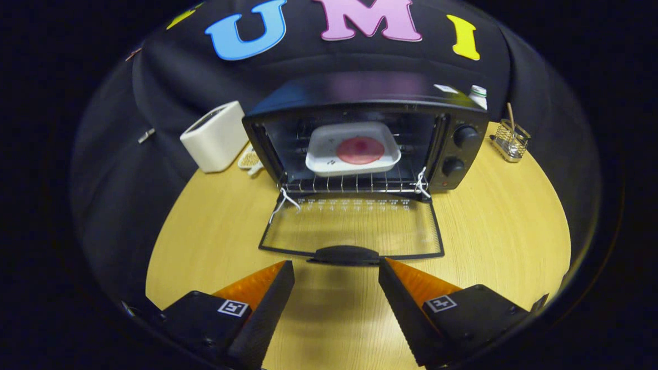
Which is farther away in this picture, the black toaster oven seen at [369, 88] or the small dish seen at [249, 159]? small dish
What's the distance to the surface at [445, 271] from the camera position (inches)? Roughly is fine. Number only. 8
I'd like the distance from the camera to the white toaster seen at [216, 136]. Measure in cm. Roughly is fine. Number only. 42
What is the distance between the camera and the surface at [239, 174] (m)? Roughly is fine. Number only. 0.45
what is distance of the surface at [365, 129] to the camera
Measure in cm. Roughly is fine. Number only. 31
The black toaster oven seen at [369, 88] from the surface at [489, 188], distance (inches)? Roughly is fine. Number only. 13
